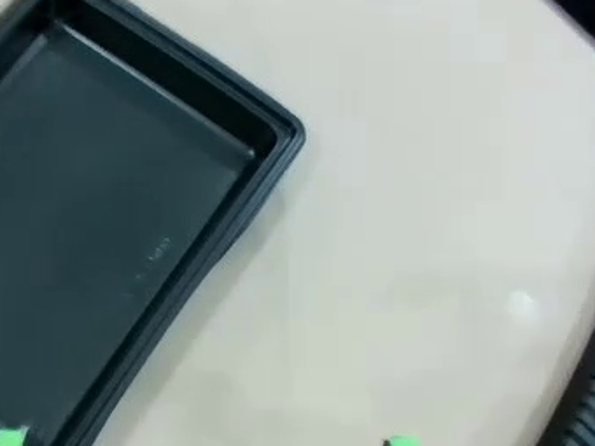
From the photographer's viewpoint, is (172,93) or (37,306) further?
(172,93)

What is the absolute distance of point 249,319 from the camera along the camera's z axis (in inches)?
10.60

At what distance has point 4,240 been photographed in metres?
0.246

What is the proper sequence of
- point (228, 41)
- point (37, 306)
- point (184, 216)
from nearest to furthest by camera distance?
point (37, 306) < point (184, 216) < point (228, 41)

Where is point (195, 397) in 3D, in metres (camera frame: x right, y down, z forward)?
(-0.042, 0.074, 0.255)

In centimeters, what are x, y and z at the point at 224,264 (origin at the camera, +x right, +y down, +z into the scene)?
(-3.2, 1.8, 27.2)

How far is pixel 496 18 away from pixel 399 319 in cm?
19.5

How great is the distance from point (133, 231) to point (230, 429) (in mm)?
95

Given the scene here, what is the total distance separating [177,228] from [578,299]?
221 millimetres

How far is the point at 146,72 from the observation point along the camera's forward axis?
276 millimetres

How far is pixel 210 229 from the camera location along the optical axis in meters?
0.253

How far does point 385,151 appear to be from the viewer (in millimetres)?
308

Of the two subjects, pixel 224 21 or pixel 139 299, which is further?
pixel 224 21

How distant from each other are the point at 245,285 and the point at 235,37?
12.3 centimetres

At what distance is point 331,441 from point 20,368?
14.0 cm

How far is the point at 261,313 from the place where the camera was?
0.271 metres

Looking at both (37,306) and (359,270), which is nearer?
(37,306)

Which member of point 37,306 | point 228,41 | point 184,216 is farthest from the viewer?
point 228,41

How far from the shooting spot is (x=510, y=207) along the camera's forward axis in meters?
0.324

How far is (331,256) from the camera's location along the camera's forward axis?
28.7 cm

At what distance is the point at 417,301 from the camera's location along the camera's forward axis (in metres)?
0.295

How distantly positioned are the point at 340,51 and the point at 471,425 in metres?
0.198

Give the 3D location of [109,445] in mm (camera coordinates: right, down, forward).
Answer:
(-77, 92, 240)
